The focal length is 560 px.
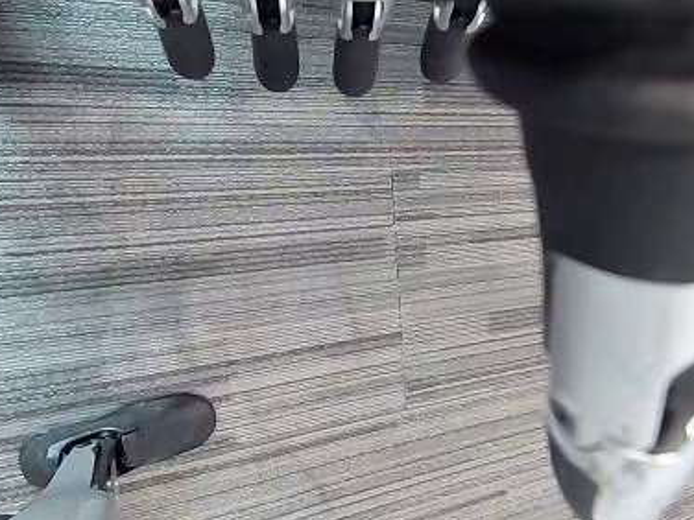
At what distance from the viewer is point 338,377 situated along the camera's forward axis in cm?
70.9

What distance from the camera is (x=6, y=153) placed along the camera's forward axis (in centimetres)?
54.3

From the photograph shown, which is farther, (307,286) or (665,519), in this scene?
(665,519)

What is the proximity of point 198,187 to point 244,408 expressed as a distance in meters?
0.264

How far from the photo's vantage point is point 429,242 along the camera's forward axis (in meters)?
0.778

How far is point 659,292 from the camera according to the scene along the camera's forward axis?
57mm

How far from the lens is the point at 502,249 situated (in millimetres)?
847

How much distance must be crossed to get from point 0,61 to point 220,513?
541 millimetres

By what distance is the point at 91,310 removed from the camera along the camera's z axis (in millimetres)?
578

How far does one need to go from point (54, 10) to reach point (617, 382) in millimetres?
660

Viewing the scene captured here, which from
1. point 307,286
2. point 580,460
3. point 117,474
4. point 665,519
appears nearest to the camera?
point 580,460

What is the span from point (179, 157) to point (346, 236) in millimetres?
228

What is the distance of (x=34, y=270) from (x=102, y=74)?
0.722ft

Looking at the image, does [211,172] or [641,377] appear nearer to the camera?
[641,377]

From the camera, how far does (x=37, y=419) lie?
0.555m

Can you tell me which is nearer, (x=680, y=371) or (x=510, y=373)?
(x=680, y=371)

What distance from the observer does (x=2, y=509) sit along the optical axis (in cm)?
54.0

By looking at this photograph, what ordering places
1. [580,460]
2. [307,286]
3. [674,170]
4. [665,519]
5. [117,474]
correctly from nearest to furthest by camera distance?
[674,170] → [580,460] → [117,474] → [307,286] → [665,519]

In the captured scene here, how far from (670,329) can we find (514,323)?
0.832m

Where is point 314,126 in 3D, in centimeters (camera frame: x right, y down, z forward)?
(-4.2, -16.9, 69.3)

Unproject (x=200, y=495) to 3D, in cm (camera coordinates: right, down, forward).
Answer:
(-16.7, 26.6, 62.7)

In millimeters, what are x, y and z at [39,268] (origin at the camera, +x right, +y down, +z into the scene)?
(-318, 8, 557)

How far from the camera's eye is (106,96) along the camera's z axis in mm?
584
